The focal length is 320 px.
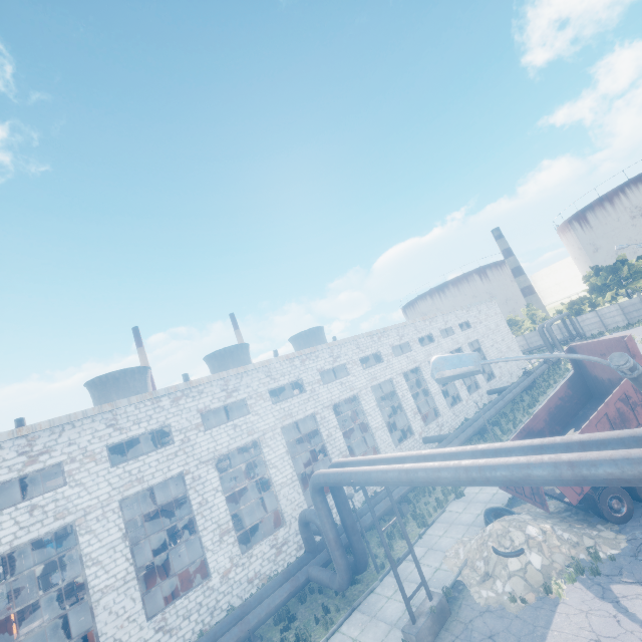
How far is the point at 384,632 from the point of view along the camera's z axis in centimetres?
1084

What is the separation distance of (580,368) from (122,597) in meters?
23.0

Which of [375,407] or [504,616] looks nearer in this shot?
[504,616]

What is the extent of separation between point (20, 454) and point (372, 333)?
2346cm

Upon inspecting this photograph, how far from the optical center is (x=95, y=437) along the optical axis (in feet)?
49.5

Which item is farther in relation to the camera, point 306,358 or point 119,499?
point 306,358

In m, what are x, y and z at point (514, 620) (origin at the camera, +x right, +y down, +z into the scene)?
(5.71, 8.85, 9.48)

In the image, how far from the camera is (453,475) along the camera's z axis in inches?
311

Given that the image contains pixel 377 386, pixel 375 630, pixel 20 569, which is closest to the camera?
pixel 375 630

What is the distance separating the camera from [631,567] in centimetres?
964

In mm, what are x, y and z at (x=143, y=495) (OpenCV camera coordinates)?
(-16530, 16249, 29969)

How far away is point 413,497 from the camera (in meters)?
19.6

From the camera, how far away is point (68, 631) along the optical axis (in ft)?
60.6

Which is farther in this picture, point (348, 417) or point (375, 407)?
point (348, 417)

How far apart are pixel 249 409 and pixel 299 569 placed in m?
8.55

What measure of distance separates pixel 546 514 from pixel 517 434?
3.13 m

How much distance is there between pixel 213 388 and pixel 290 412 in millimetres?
5369

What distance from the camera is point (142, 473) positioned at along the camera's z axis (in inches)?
614

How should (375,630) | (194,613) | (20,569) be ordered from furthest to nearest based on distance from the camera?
(20,569) > (194,613) > (375,630)

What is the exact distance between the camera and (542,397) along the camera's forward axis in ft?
99.2

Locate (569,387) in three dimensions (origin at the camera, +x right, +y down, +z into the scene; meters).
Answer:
(11.77, 3.16, 15.22)

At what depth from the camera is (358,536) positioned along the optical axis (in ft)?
42.5

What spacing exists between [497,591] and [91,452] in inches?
676
